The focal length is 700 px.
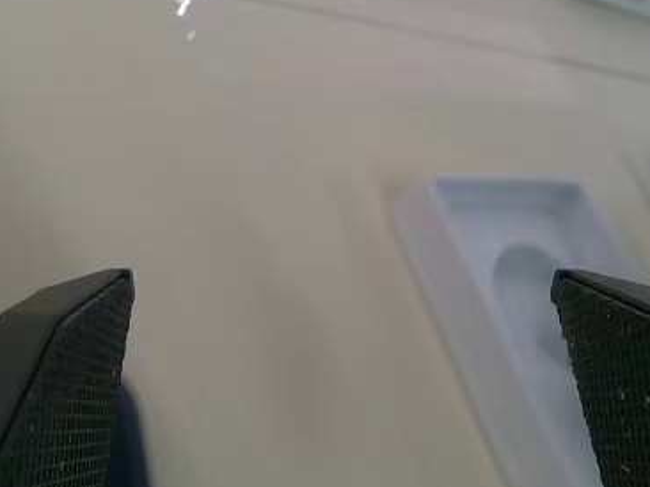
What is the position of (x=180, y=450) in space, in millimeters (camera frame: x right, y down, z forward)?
(-31, 44, 147)

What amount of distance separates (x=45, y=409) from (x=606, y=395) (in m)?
0.067

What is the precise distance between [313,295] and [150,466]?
7.1cm

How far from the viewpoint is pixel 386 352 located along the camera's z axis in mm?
199

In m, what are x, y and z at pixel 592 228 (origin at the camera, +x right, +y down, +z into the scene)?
(0.103, -0.006, 0.276)

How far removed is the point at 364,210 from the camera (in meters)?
0.228

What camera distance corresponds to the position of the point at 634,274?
26.9cm

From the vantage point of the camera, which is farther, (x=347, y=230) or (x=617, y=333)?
(x=347, y=230)

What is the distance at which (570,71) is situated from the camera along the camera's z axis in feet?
1.289

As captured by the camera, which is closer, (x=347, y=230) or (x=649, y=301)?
(x=649, y=301)

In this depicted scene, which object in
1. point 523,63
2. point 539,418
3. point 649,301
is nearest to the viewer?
point 649,301

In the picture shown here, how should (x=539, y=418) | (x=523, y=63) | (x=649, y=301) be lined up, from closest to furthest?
(x=649, y=301) → (x=539, y=418) → (x=523, y=63)

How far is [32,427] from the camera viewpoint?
6.4 cm

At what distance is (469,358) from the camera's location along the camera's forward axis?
0.216 metres

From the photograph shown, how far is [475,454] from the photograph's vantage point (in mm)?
198

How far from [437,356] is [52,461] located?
0.154 metres

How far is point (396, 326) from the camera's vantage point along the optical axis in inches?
8.16

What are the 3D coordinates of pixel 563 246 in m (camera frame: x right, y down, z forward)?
(0.094, 0.001, 0.281)

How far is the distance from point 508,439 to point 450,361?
0.090ft

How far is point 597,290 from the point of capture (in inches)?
3.66

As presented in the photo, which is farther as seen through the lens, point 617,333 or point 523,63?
point 523,63

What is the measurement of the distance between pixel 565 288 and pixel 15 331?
73 millimetres

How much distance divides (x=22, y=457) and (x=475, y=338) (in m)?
0.174
